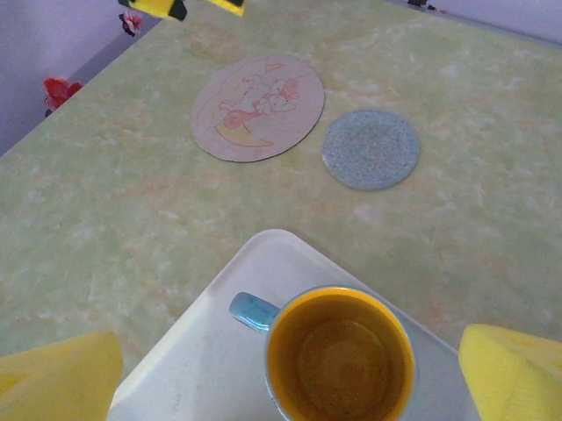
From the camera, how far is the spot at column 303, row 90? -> 44.2 centimetres
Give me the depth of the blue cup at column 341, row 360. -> 28.6 centimetres
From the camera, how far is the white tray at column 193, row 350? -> 31.8 centimetres
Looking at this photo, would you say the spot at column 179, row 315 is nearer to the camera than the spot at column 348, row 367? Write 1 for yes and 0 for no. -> 0
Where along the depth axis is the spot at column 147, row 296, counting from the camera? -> 35.5 centimetres
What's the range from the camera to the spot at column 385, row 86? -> 42.3 centimetres
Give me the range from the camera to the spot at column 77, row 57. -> 57.2 centimetres
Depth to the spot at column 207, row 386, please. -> 30.2 centimetres
